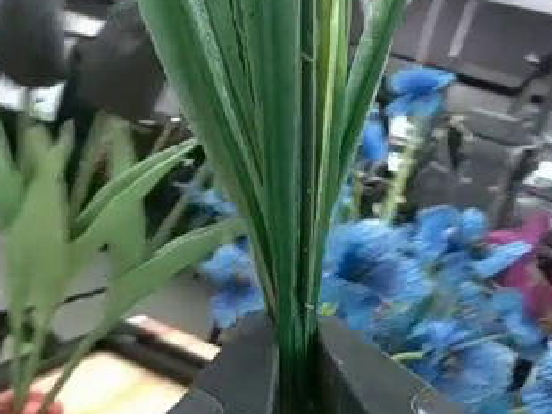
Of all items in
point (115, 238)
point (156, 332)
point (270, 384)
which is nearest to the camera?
point (270, 384)

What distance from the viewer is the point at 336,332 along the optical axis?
0.095 metres

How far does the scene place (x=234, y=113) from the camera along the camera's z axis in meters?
0.092

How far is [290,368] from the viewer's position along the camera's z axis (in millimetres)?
88

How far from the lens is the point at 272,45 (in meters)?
0.088

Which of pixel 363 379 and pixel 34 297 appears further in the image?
pixel 34 297

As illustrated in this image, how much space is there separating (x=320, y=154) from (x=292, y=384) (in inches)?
1.45

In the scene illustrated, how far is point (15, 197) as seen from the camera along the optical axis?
0.856 ft

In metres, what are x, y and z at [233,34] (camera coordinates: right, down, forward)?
(-0.007, -0.026, 0.090)

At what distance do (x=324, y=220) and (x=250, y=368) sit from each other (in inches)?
1.12

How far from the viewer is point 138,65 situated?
23.8 centimetres

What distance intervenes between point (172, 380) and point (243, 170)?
2.206 ft

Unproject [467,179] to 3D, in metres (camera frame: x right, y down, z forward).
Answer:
(0.162, -0.023, 0.507)

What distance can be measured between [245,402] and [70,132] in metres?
0.203

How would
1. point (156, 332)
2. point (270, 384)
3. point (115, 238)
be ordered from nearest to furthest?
point (270, 384)
point (115, 238)
point (156, 332)

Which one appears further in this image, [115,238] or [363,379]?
[115,238]

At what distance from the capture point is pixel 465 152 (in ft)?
1.693

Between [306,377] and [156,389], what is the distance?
632mm

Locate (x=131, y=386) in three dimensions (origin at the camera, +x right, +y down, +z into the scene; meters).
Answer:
(-0.170, 0.210, 0.657)

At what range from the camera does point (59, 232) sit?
0.821ft

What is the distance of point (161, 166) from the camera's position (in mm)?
252

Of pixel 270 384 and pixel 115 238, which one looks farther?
pixel 115 238
